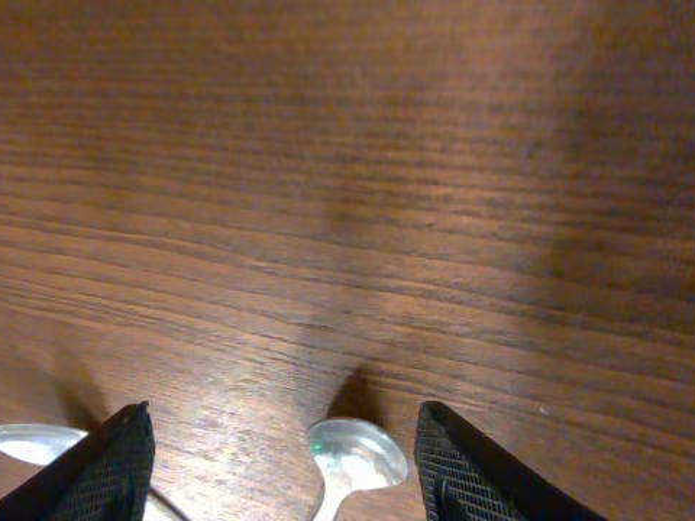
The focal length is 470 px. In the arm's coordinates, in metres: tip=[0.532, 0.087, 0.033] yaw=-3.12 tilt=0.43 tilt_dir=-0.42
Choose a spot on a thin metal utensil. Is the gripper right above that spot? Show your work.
Thin metal utensil: at (359, 456)
Where the gripper would land: (333, 355)
Gap right in the image ~ 0.009 m
Gap up in the image ~ -0.024 m
Image right, in the arm's axes = (cos(yaw), sin(yaw)) = (cos(-3.12), sin(-3.12)) = (-1.000, -0.022)
Image up, in the arm's axes = (-sin(yaw), cos(yaw)) = (0.022, -1.000)
Move = gap right * image right + gap up * image up = 0.009 * (-1.000, -0.022) + (-0.024) * (0.022, -1.000) = (-0.010, 0.024) m
New position = tip + move = (0.532, 0.087) + (-0.010, 0.024) = (0.522, 0.111) m
Length of the move = sqrt((-0.010)**2 + 0.024**2) = 0.026 m
Lined up (within 0.02 m)? 0.026 >= 0.02, so no
